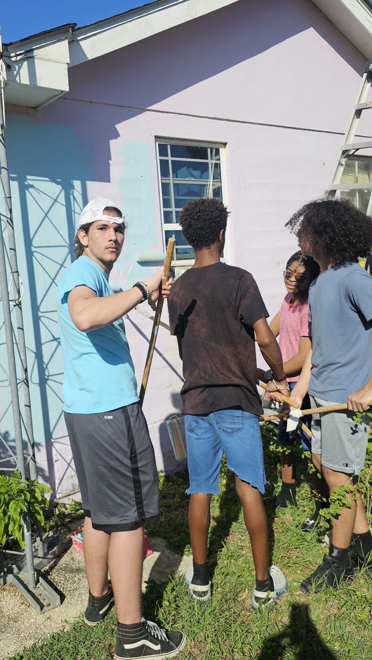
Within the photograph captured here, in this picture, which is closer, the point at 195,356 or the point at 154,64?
the point at 195,356

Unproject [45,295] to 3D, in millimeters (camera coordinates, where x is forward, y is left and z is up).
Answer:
(3920, 1146, 285)

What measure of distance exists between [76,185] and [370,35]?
14.3 ft

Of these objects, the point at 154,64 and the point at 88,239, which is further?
the point at 154,64

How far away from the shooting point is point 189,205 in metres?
2.87

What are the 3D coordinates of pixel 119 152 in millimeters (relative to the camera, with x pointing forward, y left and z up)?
(4273, 590, 1585)

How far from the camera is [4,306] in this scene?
10.2 feet

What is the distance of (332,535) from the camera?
2.87 meters

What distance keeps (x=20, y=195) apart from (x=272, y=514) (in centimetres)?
319

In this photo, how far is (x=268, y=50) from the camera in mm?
5344

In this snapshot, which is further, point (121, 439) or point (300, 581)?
point (300, 581)

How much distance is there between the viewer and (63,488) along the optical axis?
4047 mm

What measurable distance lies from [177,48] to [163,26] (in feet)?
1.53

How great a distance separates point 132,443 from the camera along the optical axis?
7.73ft

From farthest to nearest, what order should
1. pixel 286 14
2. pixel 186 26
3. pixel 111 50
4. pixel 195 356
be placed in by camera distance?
pixel 286 14, pixel 186 26, pixel 111 50, pixel 195 356

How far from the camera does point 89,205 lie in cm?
255

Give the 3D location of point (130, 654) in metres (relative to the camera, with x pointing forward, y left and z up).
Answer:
(2.31, 0.27, -1.56)

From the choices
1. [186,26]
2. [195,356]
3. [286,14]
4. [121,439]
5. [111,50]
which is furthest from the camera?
[286,14]

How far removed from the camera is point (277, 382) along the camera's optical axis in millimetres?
3021

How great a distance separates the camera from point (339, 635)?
2.56 meters

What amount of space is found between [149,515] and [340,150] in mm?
4810

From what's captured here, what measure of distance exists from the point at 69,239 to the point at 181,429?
2.01 metres

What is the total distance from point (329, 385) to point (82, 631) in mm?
1979
